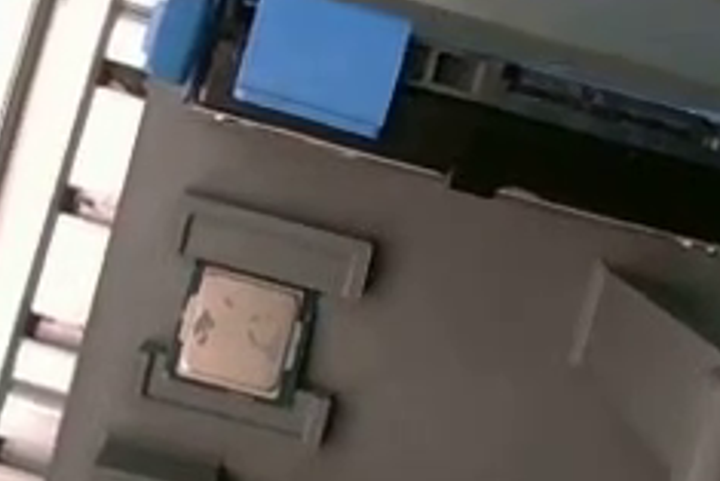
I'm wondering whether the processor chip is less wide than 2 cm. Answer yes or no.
No

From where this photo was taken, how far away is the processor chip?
About 35.1 cm

